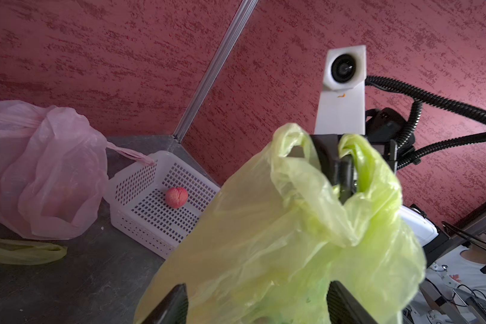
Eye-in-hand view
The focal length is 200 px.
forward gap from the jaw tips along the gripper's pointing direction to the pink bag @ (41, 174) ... 23 cm
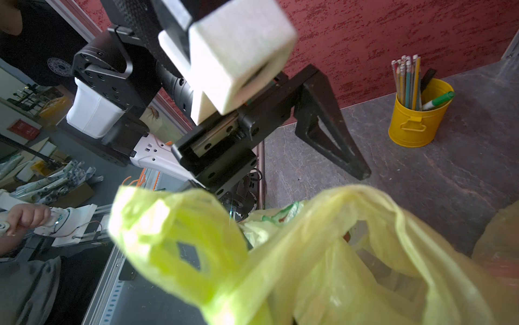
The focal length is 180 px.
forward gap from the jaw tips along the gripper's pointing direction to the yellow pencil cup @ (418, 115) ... 31 cm
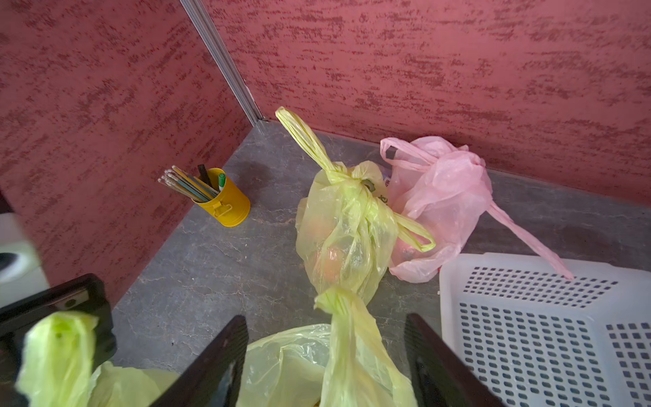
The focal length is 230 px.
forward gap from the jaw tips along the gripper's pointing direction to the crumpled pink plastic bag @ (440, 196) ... 24 cm
